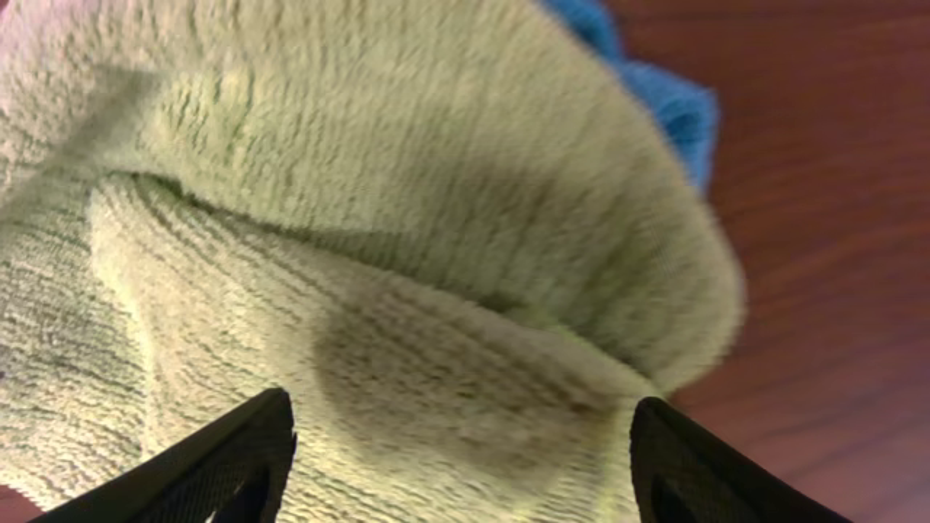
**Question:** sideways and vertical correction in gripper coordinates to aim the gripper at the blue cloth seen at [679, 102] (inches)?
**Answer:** right: 2.2 in / up: 2.3 in

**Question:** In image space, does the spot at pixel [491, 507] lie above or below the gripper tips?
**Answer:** below

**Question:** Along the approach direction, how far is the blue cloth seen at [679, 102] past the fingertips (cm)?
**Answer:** 5.7 cm

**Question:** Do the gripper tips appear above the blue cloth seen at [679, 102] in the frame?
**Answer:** no

